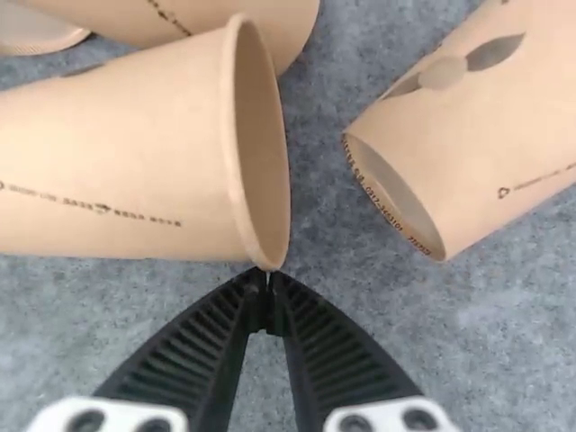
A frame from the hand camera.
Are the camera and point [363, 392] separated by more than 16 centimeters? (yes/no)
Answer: no
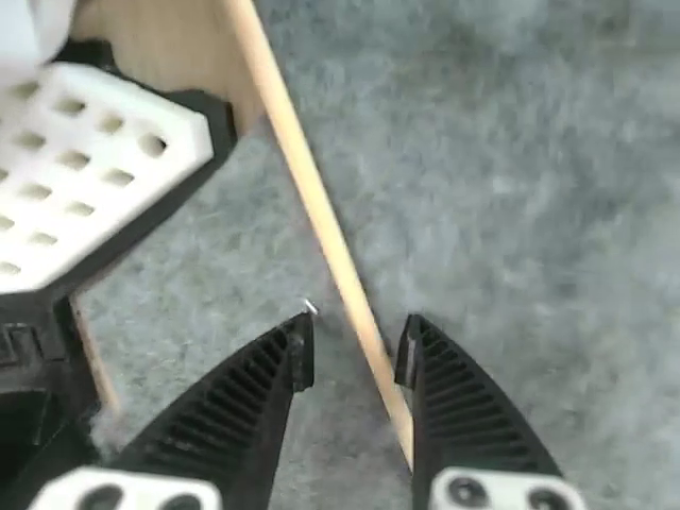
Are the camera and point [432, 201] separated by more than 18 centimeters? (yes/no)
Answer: no
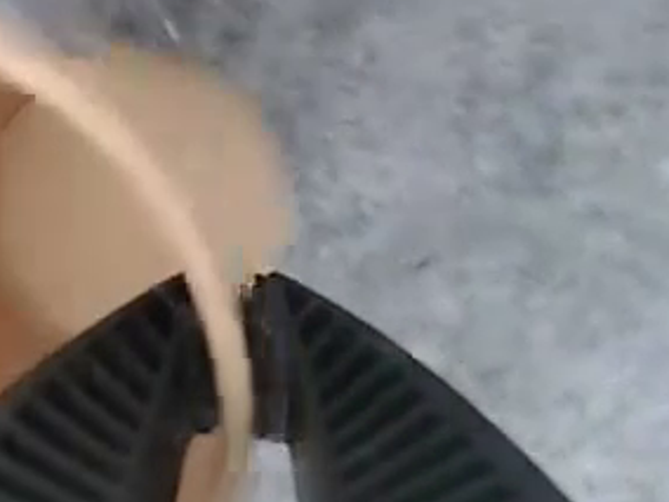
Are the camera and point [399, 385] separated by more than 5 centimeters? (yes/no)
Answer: yes
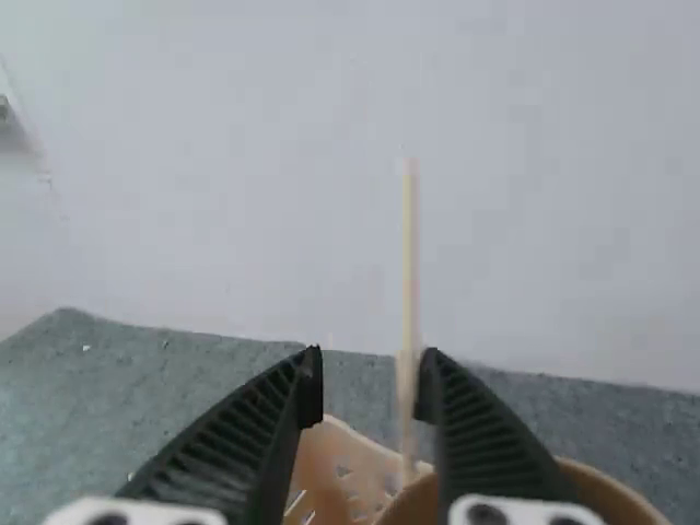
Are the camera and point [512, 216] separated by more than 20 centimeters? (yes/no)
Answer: yes
